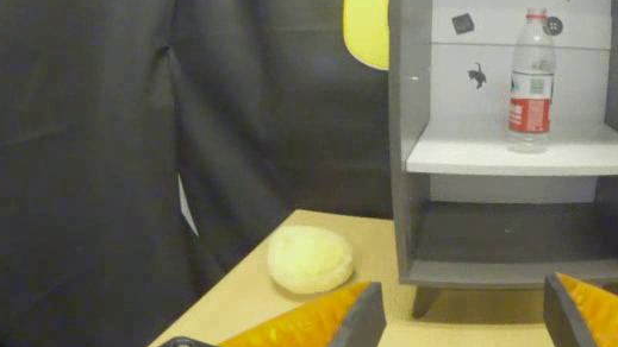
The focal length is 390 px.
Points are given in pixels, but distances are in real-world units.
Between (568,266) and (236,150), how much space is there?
0.910 m

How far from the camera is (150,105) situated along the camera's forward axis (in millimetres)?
1018

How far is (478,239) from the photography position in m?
0.638

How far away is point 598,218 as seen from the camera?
592mm

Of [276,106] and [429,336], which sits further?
[276,106]

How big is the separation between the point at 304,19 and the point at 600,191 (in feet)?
2.780

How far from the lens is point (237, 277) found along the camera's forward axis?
83.4cm

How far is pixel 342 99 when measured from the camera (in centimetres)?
93.5

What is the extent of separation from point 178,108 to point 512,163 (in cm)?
95.5

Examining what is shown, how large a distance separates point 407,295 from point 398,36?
56.2 centimetres

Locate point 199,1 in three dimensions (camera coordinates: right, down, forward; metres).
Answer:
(-0.367, -0.523, 0.993)

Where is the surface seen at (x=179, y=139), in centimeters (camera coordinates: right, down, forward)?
(-40.9, -9.3, 113.3)

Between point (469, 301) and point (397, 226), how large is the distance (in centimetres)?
29.2

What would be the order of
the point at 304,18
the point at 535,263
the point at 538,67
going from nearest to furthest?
the point at 538,67
the point at 535,263
the point at 304,18

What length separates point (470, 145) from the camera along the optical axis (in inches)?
21.52

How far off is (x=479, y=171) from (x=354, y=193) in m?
0.582

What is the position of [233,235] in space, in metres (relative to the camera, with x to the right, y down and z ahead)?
(-0.260, 0.236, 1.242)

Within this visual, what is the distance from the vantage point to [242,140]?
3.607 ft

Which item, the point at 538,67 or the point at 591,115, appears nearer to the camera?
the point at 538,67

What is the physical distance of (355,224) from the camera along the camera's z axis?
1038mm

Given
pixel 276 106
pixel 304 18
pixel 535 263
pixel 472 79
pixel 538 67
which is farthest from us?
pixel 276 106

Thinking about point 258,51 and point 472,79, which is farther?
point 258,51

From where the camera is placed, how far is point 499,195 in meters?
0.736
